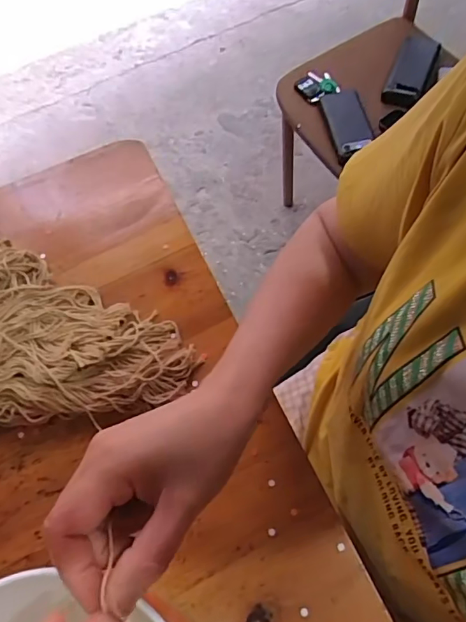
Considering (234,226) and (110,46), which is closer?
(234,226)

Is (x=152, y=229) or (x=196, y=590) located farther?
(x=152, y=229)

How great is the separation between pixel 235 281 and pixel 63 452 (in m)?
0.855

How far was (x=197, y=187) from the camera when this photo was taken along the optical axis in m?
1.358

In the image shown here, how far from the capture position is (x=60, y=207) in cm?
50.6

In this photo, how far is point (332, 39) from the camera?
164.2 centimetres

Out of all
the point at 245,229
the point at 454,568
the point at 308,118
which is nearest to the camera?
the point at 454,568

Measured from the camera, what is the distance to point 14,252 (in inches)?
18.00

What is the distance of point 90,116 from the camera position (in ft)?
4.780

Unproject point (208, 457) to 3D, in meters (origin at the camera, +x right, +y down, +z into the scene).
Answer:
(-0.013, 0.076, 0.254)

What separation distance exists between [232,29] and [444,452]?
1669 millimetres

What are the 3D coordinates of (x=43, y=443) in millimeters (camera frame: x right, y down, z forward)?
(-159, 111, 409)

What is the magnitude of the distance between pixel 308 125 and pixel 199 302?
59.4 centimetres

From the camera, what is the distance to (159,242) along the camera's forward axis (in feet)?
1.586

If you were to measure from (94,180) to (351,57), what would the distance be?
2.275ft

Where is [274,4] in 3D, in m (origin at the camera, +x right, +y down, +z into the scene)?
(0.140, -1.033, 1.646)

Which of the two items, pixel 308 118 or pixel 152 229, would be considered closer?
pixel 152 229

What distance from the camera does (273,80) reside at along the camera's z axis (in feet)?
5.018

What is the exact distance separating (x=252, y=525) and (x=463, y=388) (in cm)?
20.1

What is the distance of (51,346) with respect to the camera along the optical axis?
420mm

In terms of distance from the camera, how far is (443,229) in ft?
0.896

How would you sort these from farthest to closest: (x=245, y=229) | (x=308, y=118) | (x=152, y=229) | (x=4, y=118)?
(x=4, y=118), (x=245, y=229), (x=308, y=118), (x=152, y=229)

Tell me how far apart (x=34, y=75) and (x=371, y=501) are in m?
1.660
